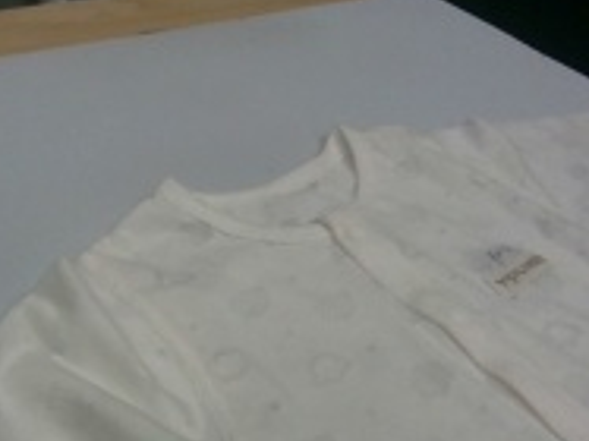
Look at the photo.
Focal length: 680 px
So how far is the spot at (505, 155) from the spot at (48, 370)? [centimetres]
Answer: Approx. 28.7 cm.
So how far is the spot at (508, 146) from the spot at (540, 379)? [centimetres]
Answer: Approx. 17.3 cm.
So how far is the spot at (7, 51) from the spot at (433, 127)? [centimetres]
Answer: Approx. 26.6 cm.
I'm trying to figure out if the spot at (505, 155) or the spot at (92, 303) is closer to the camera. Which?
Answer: The spot at (92, 303).
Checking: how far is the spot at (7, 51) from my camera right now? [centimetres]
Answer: Approx. 41.0 cm.
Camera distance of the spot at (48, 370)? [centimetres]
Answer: Approx. 21.9 cm.
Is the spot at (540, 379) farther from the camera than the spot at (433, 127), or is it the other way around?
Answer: The spot at (433, 127).
